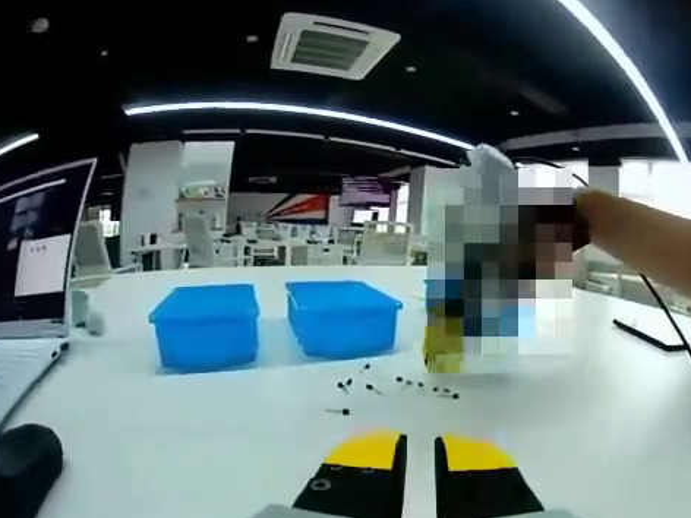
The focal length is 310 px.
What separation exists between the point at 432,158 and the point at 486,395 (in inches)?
210.96

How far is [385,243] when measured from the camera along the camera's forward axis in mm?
3277

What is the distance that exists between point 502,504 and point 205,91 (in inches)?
161.62

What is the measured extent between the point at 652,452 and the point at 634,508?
0.230 ft

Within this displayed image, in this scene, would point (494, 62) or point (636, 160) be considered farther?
point (636, 160)

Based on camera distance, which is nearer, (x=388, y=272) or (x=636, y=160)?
(x=388, y=272)

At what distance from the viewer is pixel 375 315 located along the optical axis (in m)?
0.34

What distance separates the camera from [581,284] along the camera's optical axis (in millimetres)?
1797

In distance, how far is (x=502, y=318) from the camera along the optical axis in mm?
235

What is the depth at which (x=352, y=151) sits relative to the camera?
5.29 meters

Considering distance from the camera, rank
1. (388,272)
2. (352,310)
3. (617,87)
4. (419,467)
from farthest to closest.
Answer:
(617,87) → (388,272) → (352,310) → (419,467)

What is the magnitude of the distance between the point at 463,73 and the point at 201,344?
10.958ft

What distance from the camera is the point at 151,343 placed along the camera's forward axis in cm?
33.1

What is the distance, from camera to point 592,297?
728 millimetres

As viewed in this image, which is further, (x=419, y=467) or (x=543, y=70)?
(x=543, y=70)

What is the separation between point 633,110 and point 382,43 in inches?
114.64

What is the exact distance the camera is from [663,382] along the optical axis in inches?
7.36

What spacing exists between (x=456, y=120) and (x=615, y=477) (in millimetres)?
4474

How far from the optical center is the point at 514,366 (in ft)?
0.94

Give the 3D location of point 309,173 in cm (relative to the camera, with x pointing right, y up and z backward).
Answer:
(-67.3, 151.0, -531.0)

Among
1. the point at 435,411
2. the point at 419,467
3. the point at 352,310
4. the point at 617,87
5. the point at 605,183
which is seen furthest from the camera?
the point at 605,183

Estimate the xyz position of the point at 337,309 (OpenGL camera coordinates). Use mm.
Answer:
(-9, -53, -325)

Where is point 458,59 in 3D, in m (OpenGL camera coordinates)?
(0.941, 1.959, -2.357)
